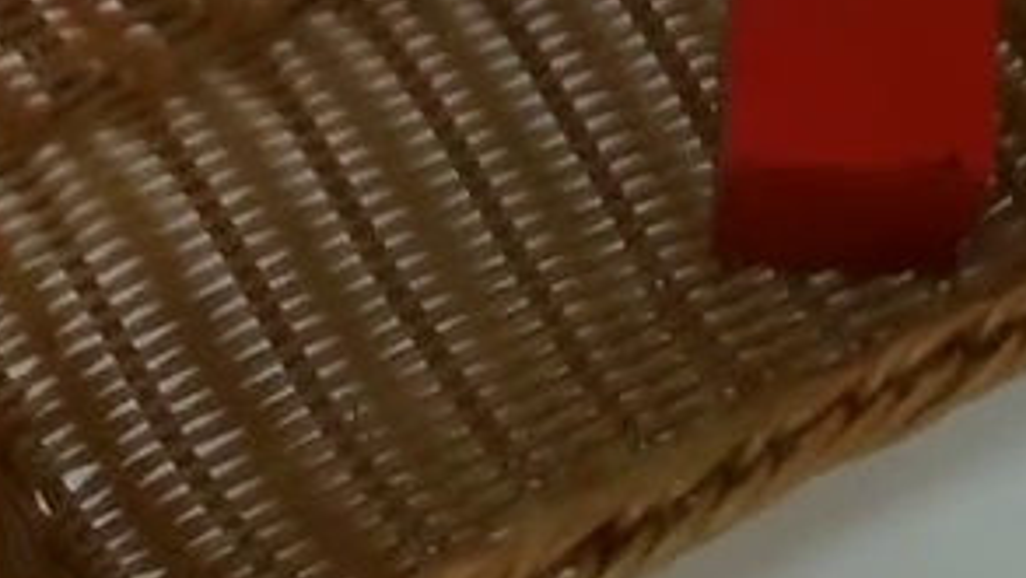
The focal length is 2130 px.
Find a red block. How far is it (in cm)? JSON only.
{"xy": [863, 33], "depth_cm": 48.0}
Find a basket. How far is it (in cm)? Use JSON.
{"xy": [232, 331], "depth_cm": 52.6}
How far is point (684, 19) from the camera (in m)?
0.559
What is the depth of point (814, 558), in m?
0.532
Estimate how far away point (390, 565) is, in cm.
50.3
